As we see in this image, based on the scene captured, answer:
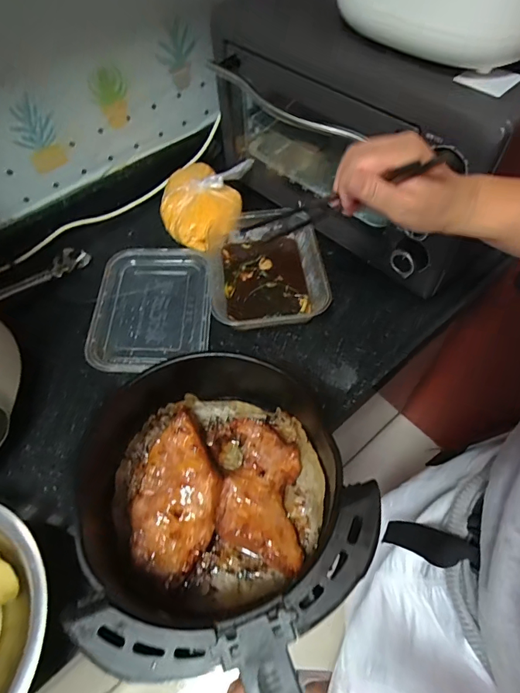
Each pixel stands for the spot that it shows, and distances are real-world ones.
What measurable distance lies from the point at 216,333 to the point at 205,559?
11.04 inches

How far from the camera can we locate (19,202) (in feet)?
2.074

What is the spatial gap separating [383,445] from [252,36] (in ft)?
4.291

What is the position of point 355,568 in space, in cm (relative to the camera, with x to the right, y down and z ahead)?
(6.9, 16.1, 30.2)

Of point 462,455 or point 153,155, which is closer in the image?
point 462,455

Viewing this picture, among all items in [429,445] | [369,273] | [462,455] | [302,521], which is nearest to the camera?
[302,521]

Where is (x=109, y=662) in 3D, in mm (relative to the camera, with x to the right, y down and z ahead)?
(-102, 213, 280)

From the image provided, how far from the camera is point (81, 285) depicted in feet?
2.061

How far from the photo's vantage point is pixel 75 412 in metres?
0.521

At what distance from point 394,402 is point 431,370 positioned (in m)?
0.159

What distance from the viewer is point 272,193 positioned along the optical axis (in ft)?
2.234

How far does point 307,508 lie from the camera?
0.426m

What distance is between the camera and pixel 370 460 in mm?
1502

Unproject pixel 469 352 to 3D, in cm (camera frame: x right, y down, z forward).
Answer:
(58.7, 1.6, 116.5)

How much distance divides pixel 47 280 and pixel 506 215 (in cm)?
58.9

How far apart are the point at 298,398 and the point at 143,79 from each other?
0.544m

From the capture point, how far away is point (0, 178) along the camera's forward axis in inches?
23.52

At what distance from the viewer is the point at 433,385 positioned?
1262 millimetres

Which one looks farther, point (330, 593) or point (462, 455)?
point (462, 455)

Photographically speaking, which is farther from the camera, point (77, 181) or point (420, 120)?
point (77, 181)

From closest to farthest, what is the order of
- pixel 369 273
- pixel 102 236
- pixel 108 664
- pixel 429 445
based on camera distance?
pixel 108 664 < pixel 369 273 < pixel 102 236 < pixel 429 445

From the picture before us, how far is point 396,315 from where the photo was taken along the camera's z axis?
59.0 cm

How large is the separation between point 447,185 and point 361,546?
0.949ft
